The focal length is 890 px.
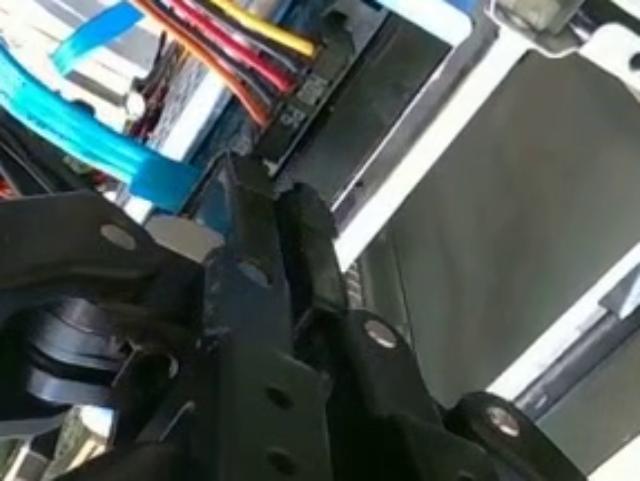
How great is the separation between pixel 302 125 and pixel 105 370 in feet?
0.221

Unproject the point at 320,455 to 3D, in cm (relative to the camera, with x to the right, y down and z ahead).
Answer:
(0.0, 2.2, 8.8)

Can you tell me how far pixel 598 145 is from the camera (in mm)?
215

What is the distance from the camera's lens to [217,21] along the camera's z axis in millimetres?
150

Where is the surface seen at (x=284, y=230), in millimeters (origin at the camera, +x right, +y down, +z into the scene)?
(-6, -2, 151)

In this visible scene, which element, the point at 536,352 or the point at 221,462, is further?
the point at 536,352

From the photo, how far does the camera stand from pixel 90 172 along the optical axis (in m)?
0.268

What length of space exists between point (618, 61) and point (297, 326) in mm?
71

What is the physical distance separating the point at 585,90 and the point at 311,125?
107 millimetres

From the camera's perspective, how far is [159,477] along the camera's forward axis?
0.275 feet

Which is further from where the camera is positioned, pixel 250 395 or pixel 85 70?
pixel 85 70

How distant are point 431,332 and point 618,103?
3.39 inches

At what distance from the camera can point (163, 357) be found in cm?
11.4

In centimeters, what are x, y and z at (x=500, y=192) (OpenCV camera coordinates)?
(5.1, -1.4, 26.5)

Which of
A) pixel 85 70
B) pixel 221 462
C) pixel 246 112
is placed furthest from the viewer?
pixel 85 70

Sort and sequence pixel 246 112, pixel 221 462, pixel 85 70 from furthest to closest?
1. pixel 85 70
2. pixel 246 112
3. pixel 221 462

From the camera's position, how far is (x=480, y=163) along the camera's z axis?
0.953 ft

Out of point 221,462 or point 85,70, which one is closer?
point 221,462

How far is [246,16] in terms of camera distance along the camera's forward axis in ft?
0.494

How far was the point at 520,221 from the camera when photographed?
0.791 feet

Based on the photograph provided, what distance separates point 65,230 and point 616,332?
0.347ft

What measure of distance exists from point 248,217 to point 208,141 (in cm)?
4.2

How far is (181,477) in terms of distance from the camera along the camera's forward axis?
0.085m
